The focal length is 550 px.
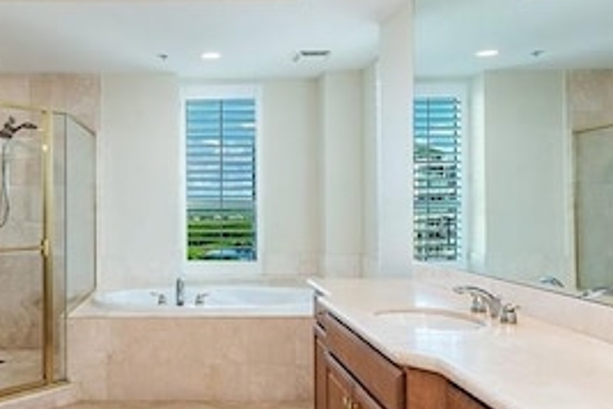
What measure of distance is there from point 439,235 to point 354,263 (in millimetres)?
1838

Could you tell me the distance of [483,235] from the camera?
258 cm

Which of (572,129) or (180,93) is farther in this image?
(180,93)

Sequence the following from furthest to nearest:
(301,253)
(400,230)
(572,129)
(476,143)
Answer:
(301,253) → (400,230) → (476,143) → (572,129)

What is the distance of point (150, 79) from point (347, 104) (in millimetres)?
1649

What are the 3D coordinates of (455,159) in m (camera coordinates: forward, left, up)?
(2.72, -0.63, 0.20)

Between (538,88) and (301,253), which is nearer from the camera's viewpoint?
(538,88)

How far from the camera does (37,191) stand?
3.39 m

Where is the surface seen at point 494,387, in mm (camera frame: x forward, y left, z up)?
(1291, -377, -392)

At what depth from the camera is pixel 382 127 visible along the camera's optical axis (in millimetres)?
3269

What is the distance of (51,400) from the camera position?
313 cm

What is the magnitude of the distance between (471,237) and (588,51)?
99cm

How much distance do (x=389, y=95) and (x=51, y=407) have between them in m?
2.75

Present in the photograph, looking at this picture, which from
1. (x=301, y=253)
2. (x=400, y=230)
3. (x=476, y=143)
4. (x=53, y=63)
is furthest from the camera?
(x=301, y=253)

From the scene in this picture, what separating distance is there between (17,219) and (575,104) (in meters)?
3.14

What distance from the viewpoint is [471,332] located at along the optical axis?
1927mm

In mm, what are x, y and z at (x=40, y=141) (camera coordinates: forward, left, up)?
(3379, 1809, 429)

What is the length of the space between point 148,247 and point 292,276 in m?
1.26

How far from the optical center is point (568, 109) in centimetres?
199

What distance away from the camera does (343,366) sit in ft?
6.99

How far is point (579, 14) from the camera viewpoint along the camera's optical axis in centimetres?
194

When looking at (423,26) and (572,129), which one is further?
(423,26)

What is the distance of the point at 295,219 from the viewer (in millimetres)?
4796
